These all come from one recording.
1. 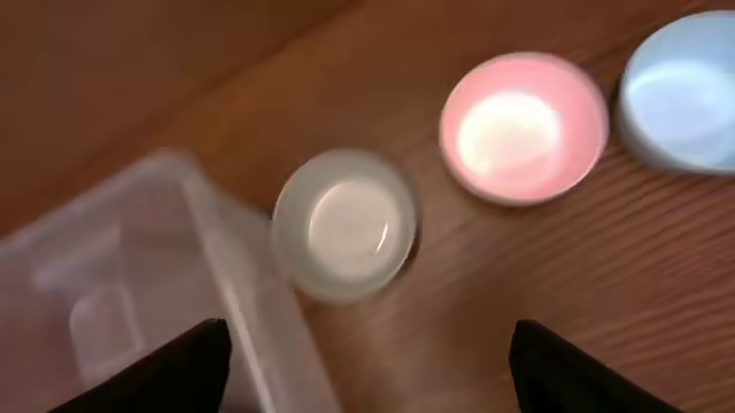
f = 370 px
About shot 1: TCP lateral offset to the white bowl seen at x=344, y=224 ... Left: 2.1 cm
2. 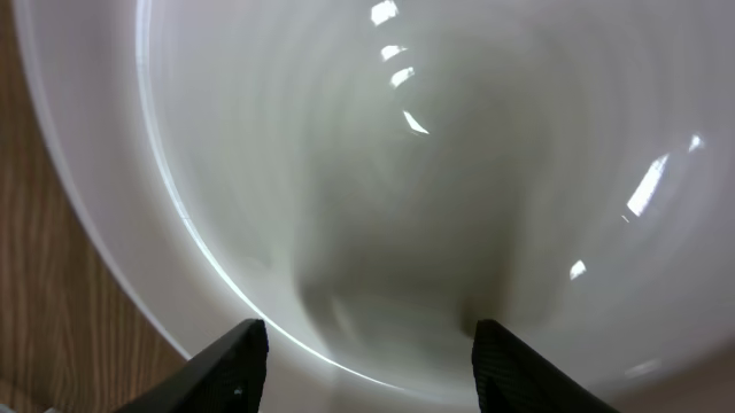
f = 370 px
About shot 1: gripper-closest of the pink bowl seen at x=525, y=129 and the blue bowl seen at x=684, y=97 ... The pink bowl
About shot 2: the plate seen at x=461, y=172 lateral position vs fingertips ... Right: 2.4 cm
